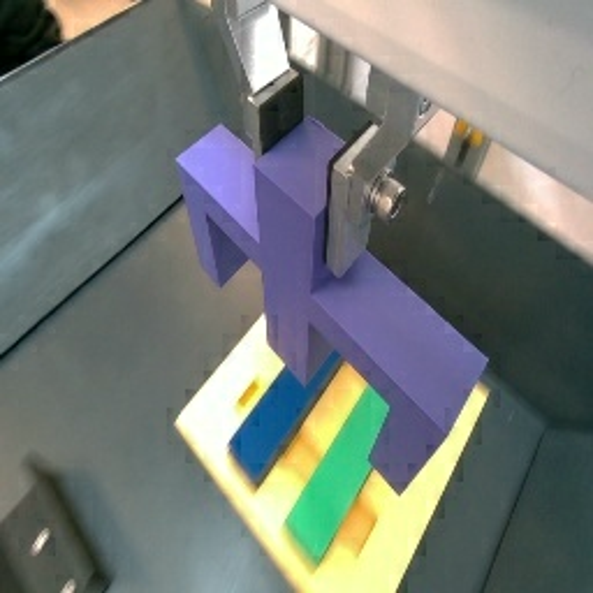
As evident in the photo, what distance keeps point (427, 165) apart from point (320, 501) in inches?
10.76

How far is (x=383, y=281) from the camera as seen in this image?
6.02 inches

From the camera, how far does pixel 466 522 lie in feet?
1.226

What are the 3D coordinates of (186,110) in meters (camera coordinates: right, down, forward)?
(-0.163, -0.220, 0.566)

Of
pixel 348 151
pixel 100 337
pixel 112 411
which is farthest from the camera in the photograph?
pixel 100 337

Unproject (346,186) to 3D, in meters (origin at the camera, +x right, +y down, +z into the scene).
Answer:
(0.017, -0.025, 0.111)

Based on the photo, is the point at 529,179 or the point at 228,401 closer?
the point at 228,401

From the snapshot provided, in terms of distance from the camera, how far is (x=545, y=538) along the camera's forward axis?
13.27 inches

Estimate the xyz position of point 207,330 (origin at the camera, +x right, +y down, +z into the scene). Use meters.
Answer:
(-0.107, 0.033, 0.470)

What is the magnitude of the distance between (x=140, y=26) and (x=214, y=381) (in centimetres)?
42.6

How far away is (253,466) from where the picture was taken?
31.8cm

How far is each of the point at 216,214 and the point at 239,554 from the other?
0.953ft

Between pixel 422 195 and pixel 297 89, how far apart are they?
12.05 inches

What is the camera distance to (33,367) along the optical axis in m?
0.447

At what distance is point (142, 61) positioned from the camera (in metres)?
0.534

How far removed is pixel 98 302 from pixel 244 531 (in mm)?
300

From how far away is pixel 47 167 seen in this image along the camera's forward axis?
1.555 feet

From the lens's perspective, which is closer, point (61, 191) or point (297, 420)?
point (297, 420)

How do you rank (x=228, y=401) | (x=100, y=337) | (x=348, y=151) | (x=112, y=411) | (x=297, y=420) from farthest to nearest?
1. (x=100, y=337)
2. (x=112, y=411)
3. (x=228, y=401)
4. (x=297, y=420)
5. (x=348, y=151)

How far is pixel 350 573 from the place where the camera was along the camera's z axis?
12.10 inches

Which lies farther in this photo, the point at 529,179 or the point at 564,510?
the point at 529,179

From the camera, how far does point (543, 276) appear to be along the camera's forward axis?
35.2 centimetres

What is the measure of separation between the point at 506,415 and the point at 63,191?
1.971 ft
